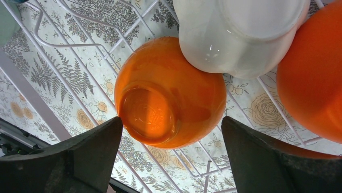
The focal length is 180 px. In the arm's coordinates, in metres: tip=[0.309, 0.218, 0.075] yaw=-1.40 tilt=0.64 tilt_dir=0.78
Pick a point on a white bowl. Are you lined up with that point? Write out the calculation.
White bowl: pixel (238, 36)
Where the gripper would land if lowered straight down: (171, 120)
Error right in the picture ~ 0.045 m
Error up in the picture ~ 0.068 m
Picture right, in the arm's axes = (cos(yaw), sin(yaw)) = (cos(-1.40), sin(-1.40)) = (0.170, -0.985)
Picture up, in the arm's axes = (-sin(yaw), cos(yaw)) = (0.985, 0.170)
Move = error right * picture right + error up * picture up = 0.045 * (0.170, -0.985) + 0.068 * (0.985, 0.170) = (0.075, -0.033) m
Goal = tip + move = (0.309, 0.218) + (0.075, -0.033) = (0.384, 0.185) m
Length of the move = sqrt(0.075**2 + (-0.033)**2) = 0.082 m
Lined up (within 0.02 m)? 0.082 >= 0.02, so no
